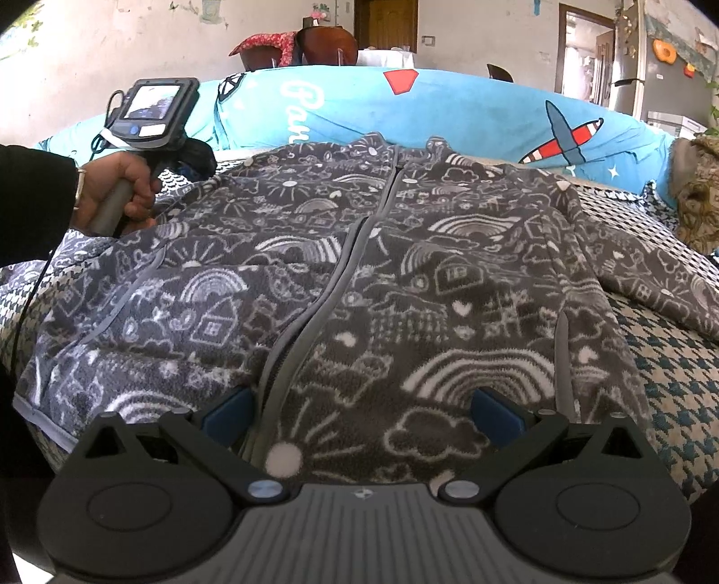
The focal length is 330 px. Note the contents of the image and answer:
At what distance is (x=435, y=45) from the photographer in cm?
296.1

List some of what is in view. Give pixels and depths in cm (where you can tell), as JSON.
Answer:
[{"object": "brownish patterned cloth", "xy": [697, 198]}, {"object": "dark cable", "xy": [31, 296]}, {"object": "dark grey fleece jacket", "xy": [405, 279], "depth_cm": 21.4}, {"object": "houndstooth cover", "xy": [665, 360]}]

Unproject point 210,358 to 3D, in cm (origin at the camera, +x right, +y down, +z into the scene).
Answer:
(-7.5, 2.3, 15.2)

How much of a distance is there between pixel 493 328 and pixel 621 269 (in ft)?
0.596

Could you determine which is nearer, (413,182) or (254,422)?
(254,422)

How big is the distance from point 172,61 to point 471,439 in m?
1.979

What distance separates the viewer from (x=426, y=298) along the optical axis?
0.196 meters

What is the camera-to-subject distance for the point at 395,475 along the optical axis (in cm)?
11.8

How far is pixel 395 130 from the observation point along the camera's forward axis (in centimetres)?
50.1

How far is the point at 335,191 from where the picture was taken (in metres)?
0.342

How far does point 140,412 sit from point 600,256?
0.355 meters

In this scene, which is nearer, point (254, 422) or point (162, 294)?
point (254, 422)

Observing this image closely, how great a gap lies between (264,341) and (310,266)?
0.256 ft

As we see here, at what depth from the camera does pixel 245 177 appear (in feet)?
1.178

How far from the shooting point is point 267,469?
0.377 feet

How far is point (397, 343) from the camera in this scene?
159 mm

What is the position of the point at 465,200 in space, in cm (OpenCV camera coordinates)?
(10.4, -11.2, 31.5)

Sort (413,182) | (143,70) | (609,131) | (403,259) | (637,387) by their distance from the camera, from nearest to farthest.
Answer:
(637,387), (403,259), (413,182), (609,131), (143,70)
